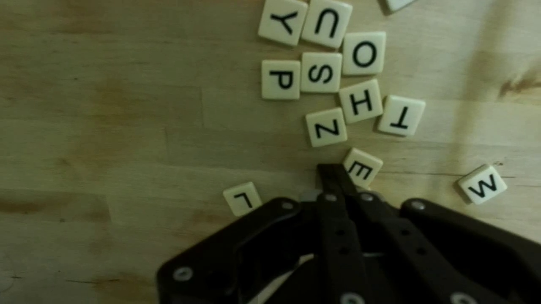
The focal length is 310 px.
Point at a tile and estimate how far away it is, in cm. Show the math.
Location: (404, 109)
Edges: (384, 112), (420, 119)
Size in the image = sqrt((420 - 384)^2 + (119 - 112)^2) = 37 px
Physical size: about 1.9 cm
Depth = focal length * physical size / size in the image = 310 * 1.9 / 37 = 15.9 cm
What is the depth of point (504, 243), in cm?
9.8
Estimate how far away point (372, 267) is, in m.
0.090
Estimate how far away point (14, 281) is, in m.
0.229
